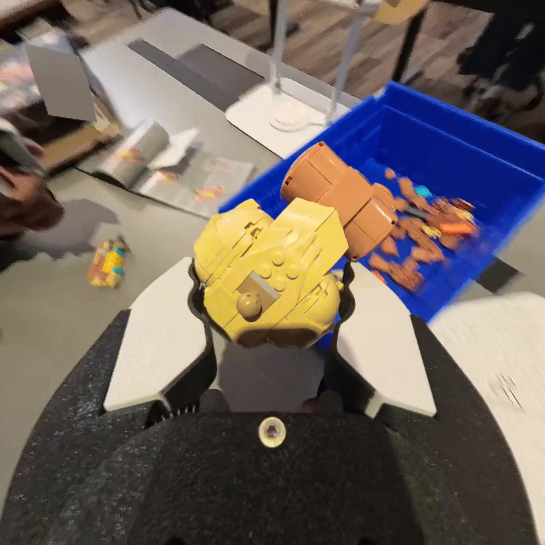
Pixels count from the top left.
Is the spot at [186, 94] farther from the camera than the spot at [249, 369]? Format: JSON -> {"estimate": true}
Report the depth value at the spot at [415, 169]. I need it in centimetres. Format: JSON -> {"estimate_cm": 33.3}
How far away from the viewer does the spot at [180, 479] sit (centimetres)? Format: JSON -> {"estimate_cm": 4.3}
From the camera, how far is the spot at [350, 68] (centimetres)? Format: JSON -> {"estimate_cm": 187.4}
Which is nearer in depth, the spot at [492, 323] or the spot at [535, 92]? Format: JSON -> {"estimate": "spot at [492, 323]"}
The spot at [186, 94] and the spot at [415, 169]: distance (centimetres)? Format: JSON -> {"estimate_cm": 50.2}
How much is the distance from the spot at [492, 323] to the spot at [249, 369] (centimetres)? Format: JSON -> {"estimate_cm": 27.6}
